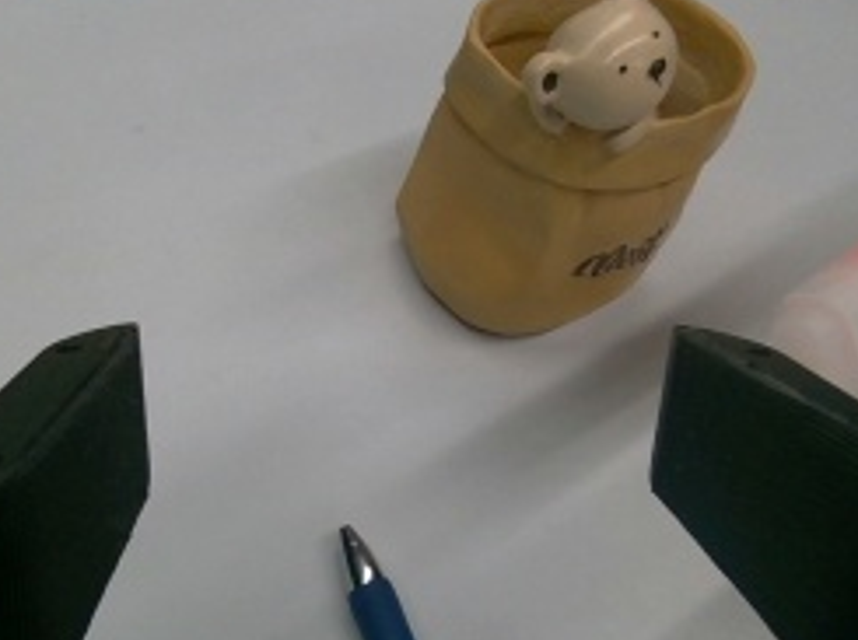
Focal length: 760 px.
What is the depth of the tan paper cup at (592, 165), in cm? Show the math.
Physical span ~ 7.2 cm
Endpoints: (442, 97), (682, 206)
Span in the image = sqrt((682 - 442)**2 + (206 - 97)**2) = 264 px
Distance from the camera = focal length * physical span / span in the image = 760 * 7.2 / 264 = 20.7 cm
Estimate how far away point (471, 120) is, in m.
0.19
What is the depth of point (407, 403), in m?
0.22
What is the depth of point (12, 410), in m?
0.08
